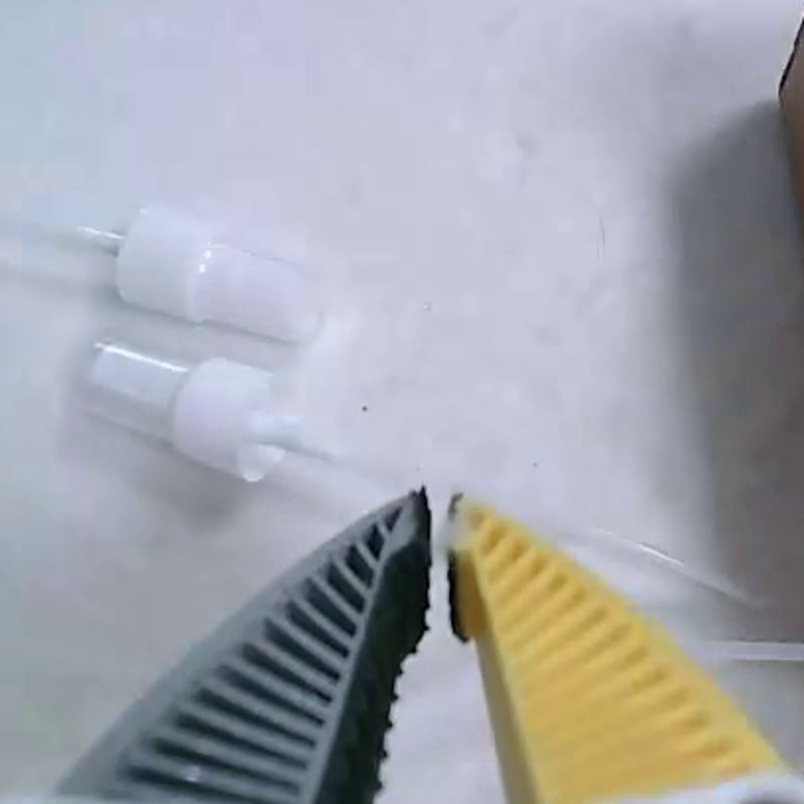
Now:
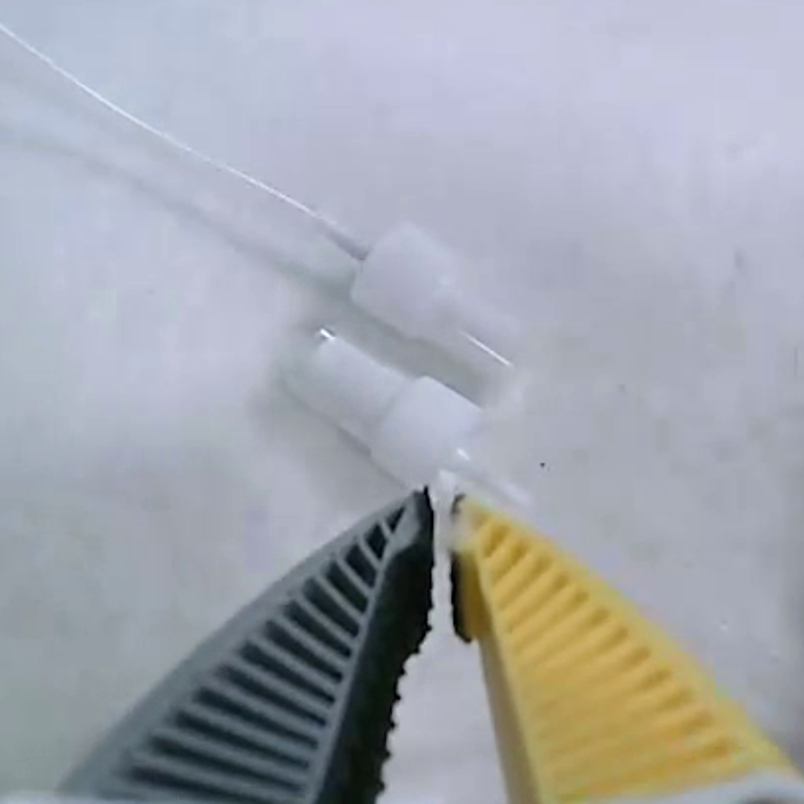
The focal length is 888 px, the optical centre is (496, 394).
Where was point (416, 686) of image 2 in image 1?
hidden
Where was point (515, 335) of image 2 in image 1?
[305, 285]
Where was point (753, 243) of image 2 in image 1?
[534, 118]
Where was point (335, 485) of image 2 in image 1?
[149, 492]
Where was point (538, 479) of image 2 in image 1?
[359, 424]
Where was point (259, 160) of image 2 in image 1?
[3, 183]
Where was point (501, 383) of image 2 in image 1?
[297, 336]
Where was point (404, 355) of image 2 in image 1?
[194, 338]
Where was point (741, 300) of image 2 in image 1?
[533, 180]
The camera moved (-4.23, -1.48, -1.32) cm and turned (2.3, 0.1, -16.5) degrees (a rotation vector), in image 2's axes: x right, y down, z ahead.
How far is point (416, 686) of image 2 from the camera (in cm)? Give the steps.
Same point in image 1: hidden, so can't triangulate
Depth by eye ≈ 18.9 cm
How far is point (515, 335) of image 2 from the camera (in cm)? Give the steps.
Same point in image 1: (305, 285)
Lens distortion: small
With the camera's turn undone = (305, 285) rotated by (-2.3, -0.1, 16.5) degrees = (338, 271)
Shift in x = 338 − 515 = -177 px
Pixels from centre = 338 − 496 = -158 px
Depth = (focal length × move right − pixels from centre × move ahead) ÷ shift = (888 × (-4.23) − (-158) × (-1.32)) ÷ (-177) = (-3756.24 − 208.56) ÷ (-177) = -3964.8 ÷ (-177) = 22.4 cm
